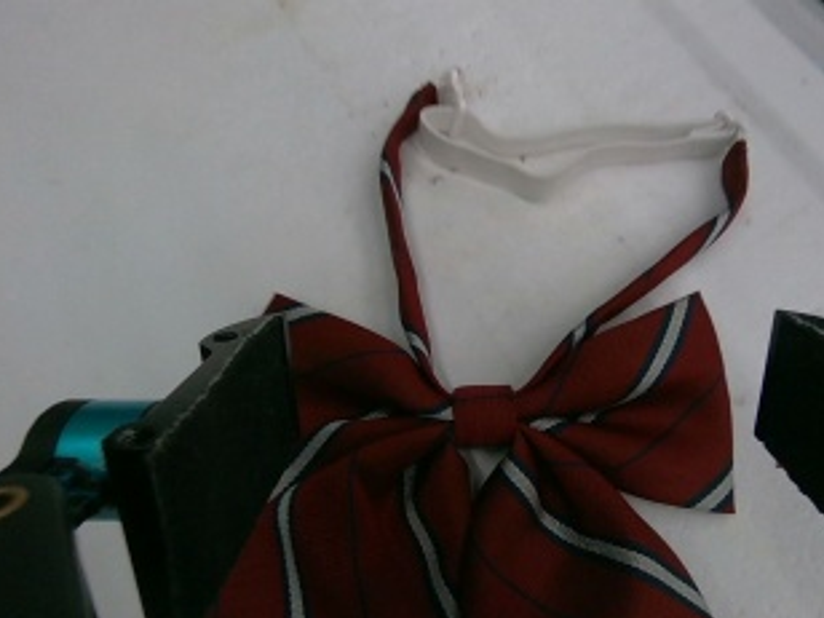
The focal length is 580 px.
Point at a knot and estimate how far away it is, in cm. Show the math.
Location: (488, 421)
Edges: (453, 416), (515, 416)
Span in pixels = 515 - 453 = 62 px
Actual span ≈ 1.6 cm
Depth = focal length * actual span / span in pixels = 580 * 1.6 / 62 = 15.0 cm
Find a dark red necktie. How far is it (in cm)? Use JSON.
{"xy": [389, 555], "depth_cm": 13.9}
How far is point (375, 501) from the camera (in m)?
0.143
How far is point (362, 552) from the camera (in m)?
0.138
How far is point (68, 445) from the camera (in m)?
0.071
